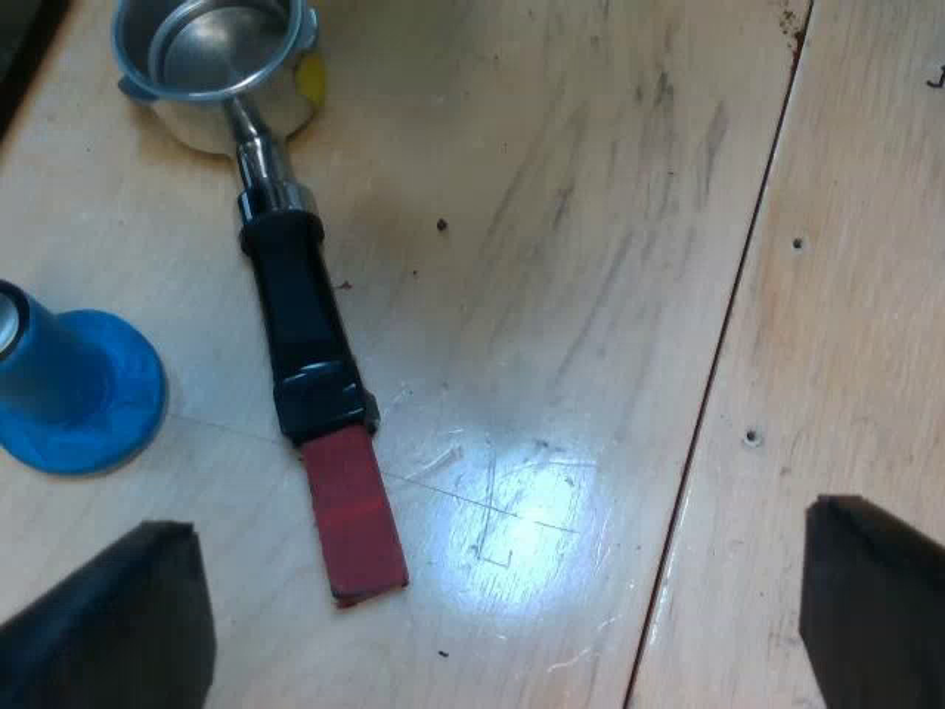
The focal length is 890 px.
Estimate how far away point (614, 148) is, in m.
0.31
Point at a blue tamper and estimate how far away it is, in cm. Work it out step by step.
Pixel: (83, 398)
Edge pixels: (84, 309), (84, 473)
Size in pixels = 473 - 309 = 164 px
Actual size ≈ 5.0 cm
Depth = focal length · actual size / size in pixels = 890 · 5.0 / 164 = 27.1 cm
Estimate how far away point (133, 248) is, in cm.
29.3
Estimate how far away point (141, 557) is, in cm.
10.2
